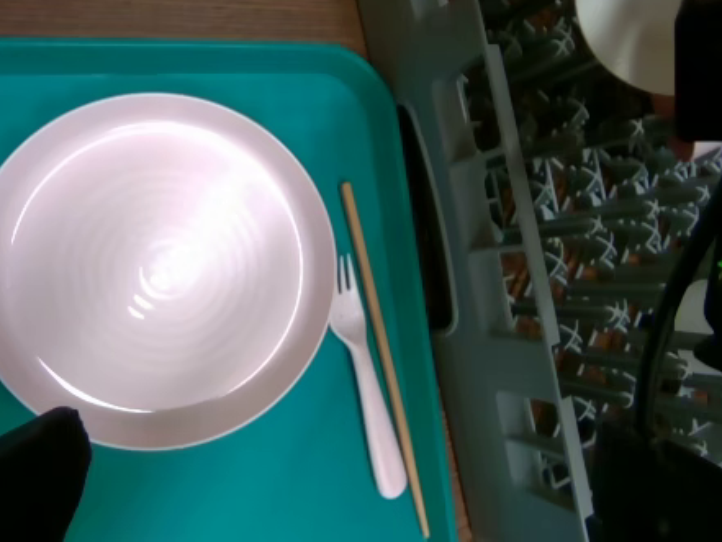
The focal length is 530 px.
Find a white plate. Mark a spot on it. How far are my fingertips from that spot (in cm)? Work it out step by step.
Where the fingertips would meet: at (337, 436), depth ≈ 9.5 cm
White plate: at (153, 257), depth ≈ 29.0 cm
Forward = object depth − fingertip depth = 29.0 − 9.5 = 19.5 cm
Right of the fingertips ≈ -10.2 cm
Down from the fingertips ≈ -2.9 cm
Total distance = √(forward² + right² + down²) = √(19.5² + (-10.2)² + (-2.9)²) = 22.2 cm
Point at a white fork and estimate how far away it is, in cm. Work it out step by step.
Pixel: (346, 311)
Opposite edges: (337, 279), (393, 497)
Span in pixels = √((393 − 337)² + (497 − 279)²) = 225 px
Real span ≈ 14.3 cm
Distance = focal length × real span ÷ span in pixels = 530 × 14.3 ÷ 225 = 33.7 cm
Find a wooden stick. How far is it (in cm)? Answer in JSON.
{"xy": [346, 187], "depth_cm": 33.8}
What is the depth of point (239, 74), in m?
0.321
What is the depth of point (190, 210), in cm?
29.9
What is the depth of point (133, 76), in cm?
29.8
